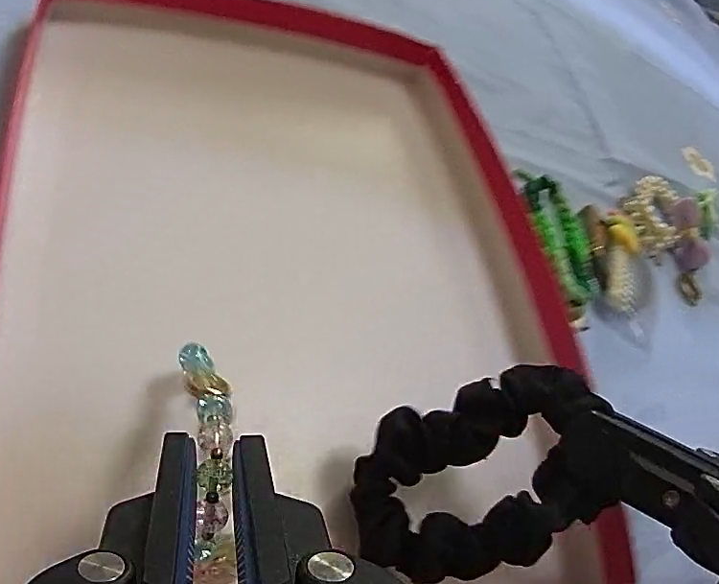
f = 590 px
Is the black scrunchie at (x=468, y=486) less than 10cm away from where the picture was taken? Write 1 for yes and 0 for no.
0
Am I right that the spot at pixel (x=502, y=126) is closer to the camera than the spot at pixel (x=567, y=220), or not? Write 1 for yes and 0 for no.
0
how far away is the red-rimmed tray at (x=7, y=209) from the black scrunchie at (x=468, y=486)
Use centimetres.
~18.9cm
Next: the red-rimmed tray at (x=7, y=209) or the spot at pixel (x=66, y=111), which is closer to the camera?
the red-rimmed tray at (x=7, y=209)
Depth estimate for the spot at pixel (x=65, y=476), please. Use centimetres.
~14.2cm
